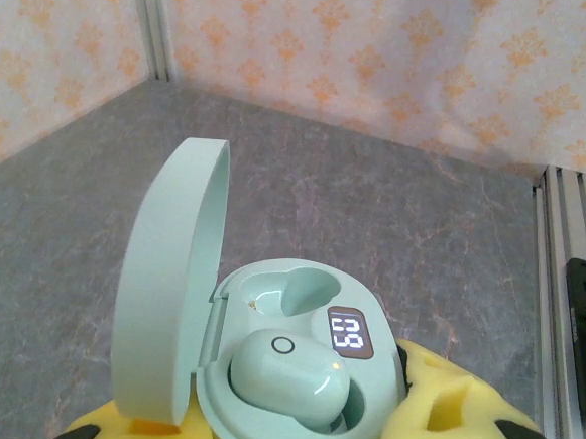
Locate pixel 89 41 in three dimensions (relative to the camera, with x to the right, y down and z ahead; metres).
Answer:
(-0.334, -0.291, 0.649)

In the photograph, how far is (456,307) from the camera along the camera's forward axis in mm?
417

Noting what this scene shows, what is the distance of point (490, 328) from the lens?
40.0 cm

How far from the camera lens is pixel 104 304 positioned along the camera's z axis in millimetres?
394

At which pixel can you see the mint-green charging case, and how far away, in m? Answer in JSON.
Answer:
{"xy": [307, 429], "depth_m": 0.063}

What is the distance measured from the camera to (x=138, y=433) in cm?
6.1

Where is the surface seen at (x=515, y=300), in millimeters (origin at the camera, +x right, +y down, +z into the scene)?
(243, 88, 428)

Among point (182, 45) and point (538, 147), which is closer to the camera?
point (538, 147)

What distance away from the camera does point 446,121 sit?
0.654 metres

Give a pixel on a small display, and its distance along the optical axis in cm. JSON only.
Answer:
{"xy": [347, 331], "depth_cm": 8.2}

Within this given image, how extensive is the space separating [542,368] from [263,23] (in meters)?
0.634

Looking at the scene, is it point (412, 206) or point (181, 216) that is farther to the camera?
point (412, 206)

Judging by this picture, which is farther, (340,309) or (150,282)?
(340,309)

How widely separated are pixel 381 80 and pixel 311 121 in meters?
0.134

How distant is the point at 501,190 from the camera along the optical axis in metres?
0.575

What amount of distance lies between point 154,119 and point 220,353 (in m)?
0.657

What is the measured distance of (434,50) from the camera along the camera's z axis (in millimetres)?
599

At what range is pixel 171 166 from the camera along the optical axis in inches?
2.73

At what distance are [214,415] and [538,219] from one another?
0.588 meters
